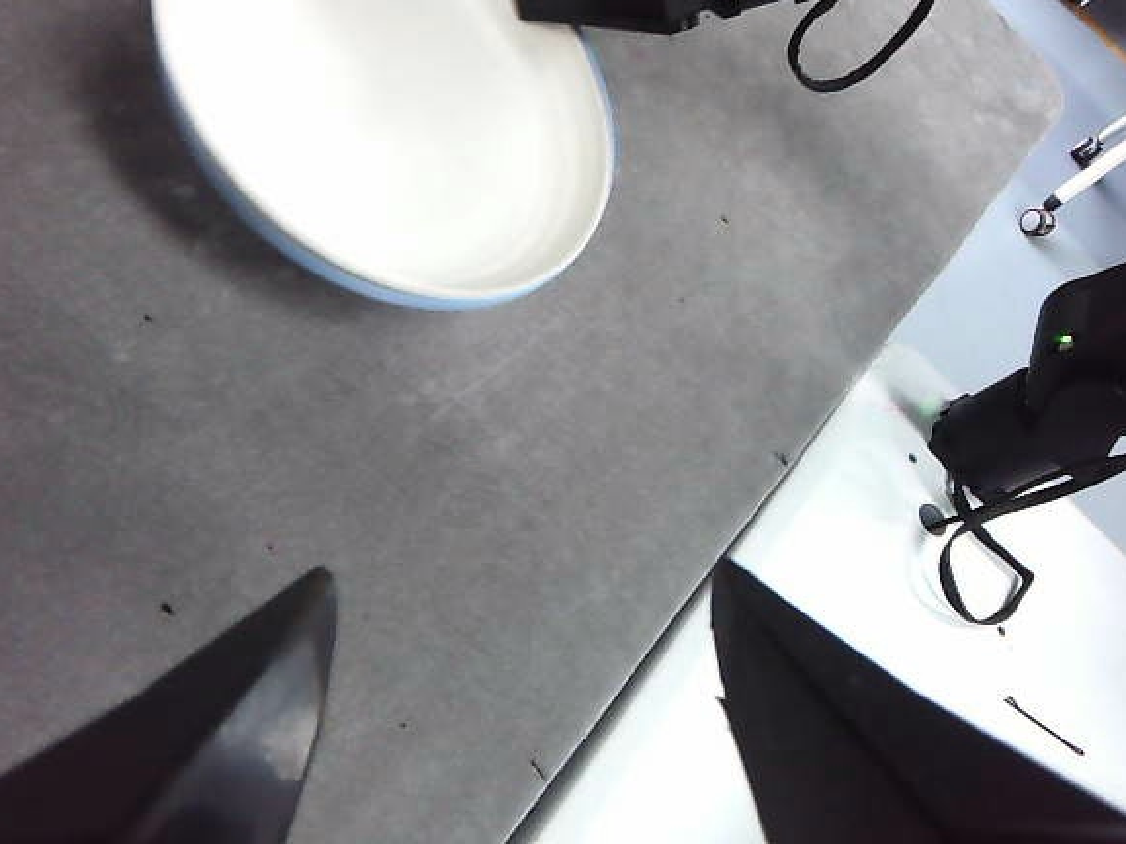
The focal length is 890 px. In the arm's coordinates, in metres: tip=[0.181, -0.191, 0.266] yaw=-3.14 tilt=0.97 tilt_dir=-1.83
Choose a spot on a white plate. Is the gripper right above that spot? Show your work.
White plate: at (409, 135)
Spot straight below the gripper: (284, 806)
Offset right in the picture ≈ 0.010 m
Offset up in the picture ≈ 0.284 m
Picture right, in the arm's axes = (cos(yaw), sin(yaw)) = (cos(-3.14), sin(-3.14)) = (-1.000, -0.002)
Picture up, in the arm's axes = (-sin(yaw), cos(yaw)) = (0.002, -1.000)
Move = offset right × picture right + offset up × picture up = 0.010 × (-1.000, -0.002) + 0.284 × (0.002, -1.000) = (-0.009, -0.284) m
Target = tip + move = (0.181, -0.191) + (-0.009, -0.284) = (0.172, -0.475) m
Length of the move = √((-0.009)² + (-0.284)²) = 0.284 m
Lined up (within 0.02 m)? 0.284 ≥ 0.02, so no
